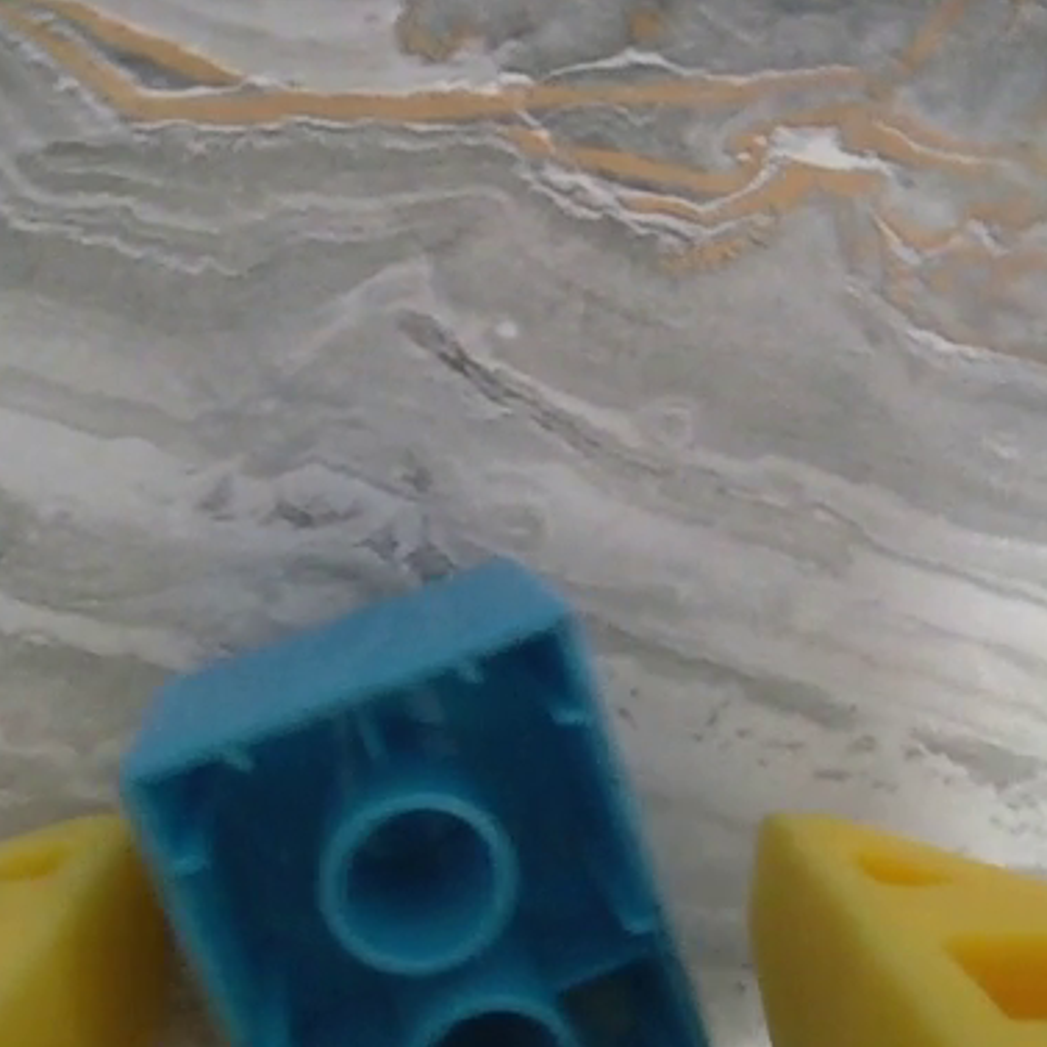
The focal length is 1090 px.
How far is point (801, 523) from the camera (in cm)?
9.9
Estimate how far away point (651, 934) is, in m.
0.077
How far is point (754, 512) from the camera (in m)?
0.098
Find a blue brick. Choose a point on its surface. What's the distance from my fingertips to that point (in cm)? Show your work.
Where the fingertips would meet: at (459, 875), depth ≈ 9.3 cm
Blue brick: at (531, 992), depth ≈ 7.5 cm
Ahead = object depth - fingertip depth = 7.5 - 9.3 = -1.8 cm
Right of the fingertips ≈ 0.5 cm
Down from the fingertips ≈ 0.1 cm
Straight-line distance = √(ahead² + right² + down²) = √((-1.8)² + 0.5² + 0.1²) = 1.9 cm
